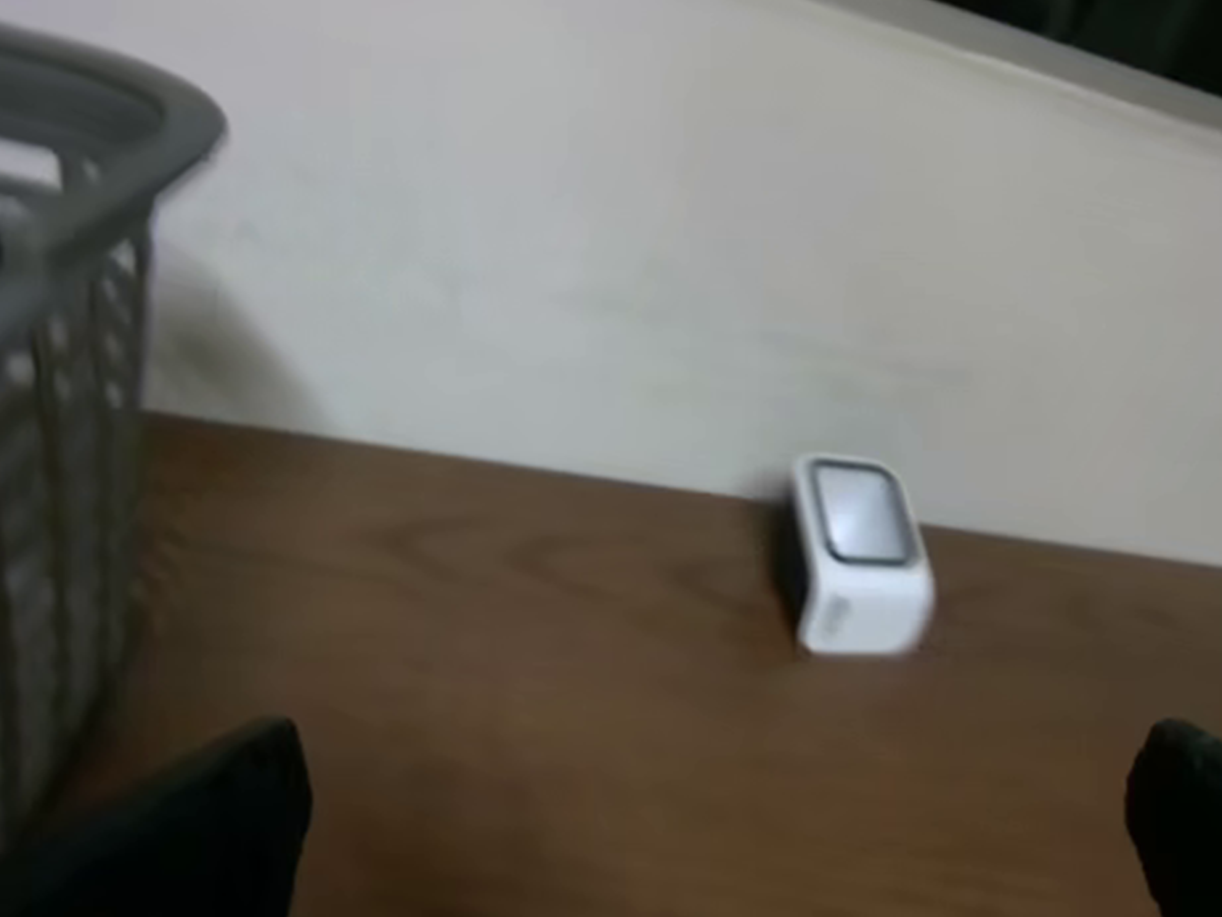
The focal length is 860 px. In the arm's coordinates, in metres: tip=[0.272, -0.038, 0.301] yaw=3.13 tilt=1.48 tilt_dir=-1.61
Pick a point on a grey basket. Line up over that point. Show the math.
Grey basket: at (30, 141)
Where the gripper would land: below the image
Offset right in the image ≈ -0.258 m
Offset up in the image ≈ 0.282 m
Image right, in the arm's axes = (cos(yaw), sin(yaw)) = (cos(3.13), sin(3.13)) = (-1.000, 0.012)
Image up, in the arm's axes = (-sin(yaw), cos(yaw)) = (-0.012, -1.000)
Move = offset right × image right + offset up × image up = -0.258 × (-1.000, 0.012) + 0.282 × (-0.012, -1.000) = (0.255, -0.285) m
Goal = tip + move = (0.272, -0.038) + (0.255, -0.285) = (0.527, -0.323) m
Distance to move = √(0.255² + (-0.285)²) = 0.382 m
Lined up already (within 0.02 m)? 0.382 ≥ 0.02, so no
